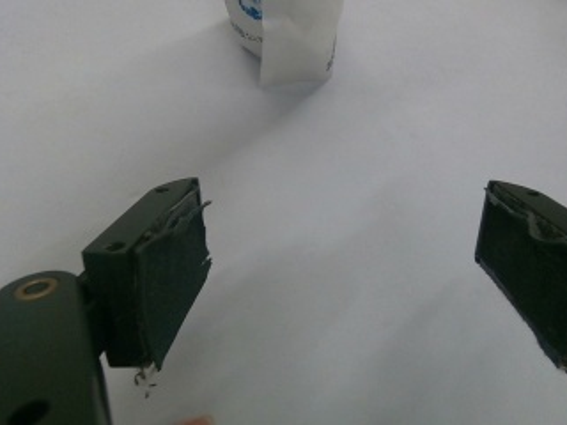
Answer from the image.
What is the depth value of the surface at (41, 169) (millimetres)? In camera coordinates, the surface at (41, 169) has a depth of 140 mm.
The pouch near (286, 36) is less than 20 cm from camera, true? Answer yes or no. Yes
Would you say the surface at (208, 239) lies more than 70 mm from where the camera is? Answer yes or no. Yes
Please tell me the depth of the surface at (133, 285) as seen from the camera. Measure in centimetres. The z-distance from the camera to the surface at (133, 285) is 7.1 cm.
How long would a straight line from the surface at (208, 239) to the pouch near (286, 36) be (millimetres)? In the real scene, the surface at (208, 239) and the pouch near (286, 36) are separated by 79 mm, point to point.
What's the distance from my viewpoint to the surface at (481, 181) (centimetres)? The surface at (481, 181) sits 15.3 cm from the camera.
